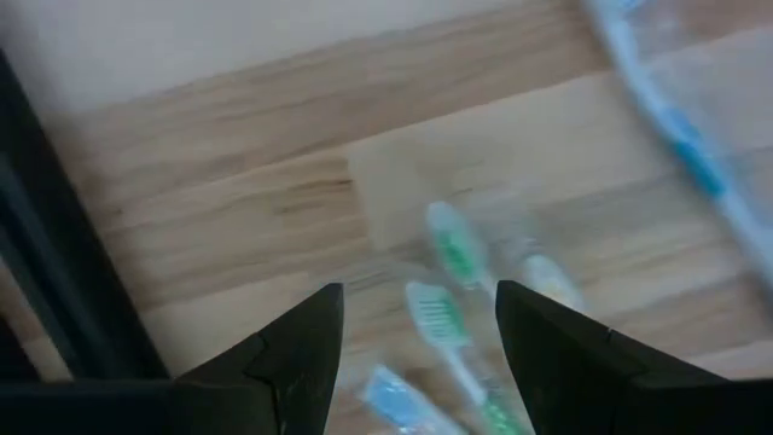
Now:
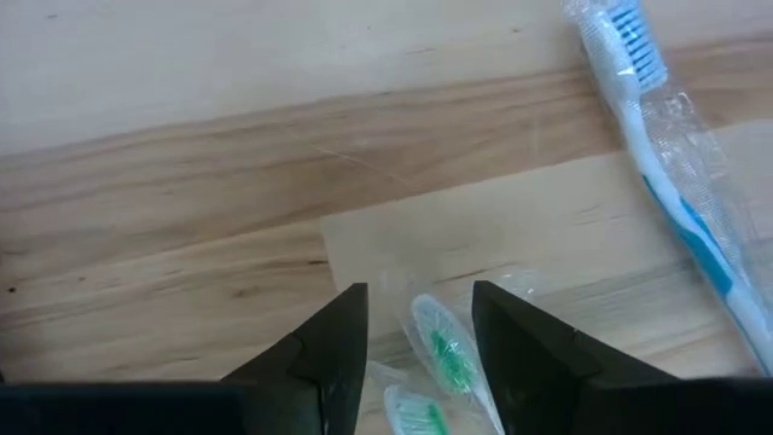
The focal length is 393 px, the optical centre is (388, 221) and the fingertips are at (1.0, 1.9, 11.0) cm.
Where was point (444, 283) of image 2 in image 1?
[455, 195]
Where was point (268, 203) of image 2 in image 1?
[301, 134]
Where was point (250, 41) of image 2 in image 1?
out of view
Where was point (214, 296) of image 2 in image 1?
[262, 214]
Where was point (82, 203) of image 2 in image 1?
[161, 141]
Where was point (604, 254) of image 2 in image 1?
[599, 168]
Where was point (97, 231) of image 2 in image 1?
[172, 163]
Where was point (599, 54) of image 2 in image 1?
out of view
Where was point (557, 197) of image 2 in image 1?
[553, 117]
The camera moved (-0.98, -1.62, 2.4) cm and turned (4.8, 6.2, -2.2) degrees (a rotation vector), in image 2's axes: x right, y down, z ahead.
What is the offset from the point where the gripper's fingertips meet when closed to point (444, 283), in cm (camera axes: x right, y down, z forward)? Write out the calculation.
Match in image 1: (455, 195)
Lens distortion: small
Without the rotation = (455, 195) rotated by (-4.8, -6.2, 2.2) degrees = (412, 230)
Disparity in y = 230 - 283 = -53 px
Pixels from centre = 230 - 221 = 9 px
Depth = (focal length * move down - pixels from centre * move ahead) / disparity = (393 * (-1.62) - 9 * 2.4) / (-53) = (-636.66 - 21.6) / (-53) = -658.26 / (-53) = 12.4 cm
Right of the camera = (x - centre x) * depth / focal length = (444 - 388) * 12.4 / 393 = 1.8 cm
Down from the camera = (y - centre y) * depth / focal length = (283 - 221) * 12.4 / 393 = 2.0 cm
Offset = (right, down, depth) - fingertips = (1.8, 2.0, 12.4) - (1.0, 1.9, 11.0) = (0.8, 0.1, 1.4) cm
Between the fingers? maybe
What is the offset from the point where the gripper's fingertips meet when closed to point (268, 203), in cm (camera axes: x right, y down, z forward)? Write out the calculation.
Match in image 1: (301, 134)
Lens distortion: small
Without the rotation = (301, 134) rotated by (-4.8, -6.2, 2.2) degrees = (260, 162)
Disparity in y = 162 - 203 = -41 px
Pixels from centre = 162 - 221 = -59 px
Depth = (focal length * move down - pixels from centre * move ahead) / disparity = (393 * (-1.62) - (-59) * 2.4) / (-41) = (-636.66 - (-141.6)) / (-41) = -495.06 / (-41) = 12.1 cm
Right of the camera = (x - centre x) * depth / focal length = (268 - 388) * 12.1 / 393 = -3.7 cm
Down from the camera = (y - centre y) * depth / focal length = (203 - 221) * 12.1 / 393 = -0.6 cm
Offset = (right, down, depth) - fingertips = (-3.7, -0.6, 12.1) - (1.0, 1.9, 11.0) = (-4.7, -2.5, 1.1) cm
Between the fingers? no
